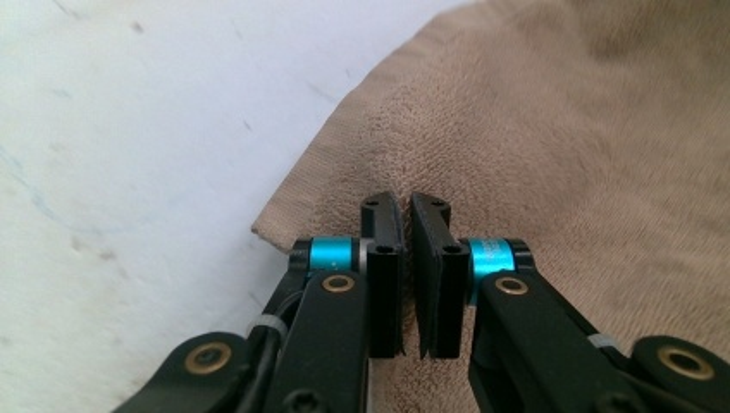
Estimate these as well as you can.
Operator: Let me know the depth of the point at (663, 286). Give it in centimeters.
Robot: 16.1
Operator: Estimate the camera's range to the towel at pixel (558, 147). Give it in centimeters.
Robot: 18.8
Operator: Please tell me the depth of the point at (405, 136) as seen from the camera. Give it in centimeters.
Robot: 13.9
Operator: How far back from the lens is the point at (396, 370)? Give it in centimeters.
Robot: 11.6
Operator: Give an estimate of the distance between the point at (133, 303) and the towel at pixel (558, 147). Give it in centimeters.
Robot: 20.4
Operator: Which object, the point at (133, 303) or the point at (278, 145), has more distance to the camera?
Robot: point at (278, 145)
Operator: If you stretched a string from the point at (663, 286) straight to the point at (405, 136), how long would it be? Give it in centimeters.
Robot: 13.2
Operator: distance from camera to the point at (550, 95)? Give it in centimeters.
Robot: 20.3
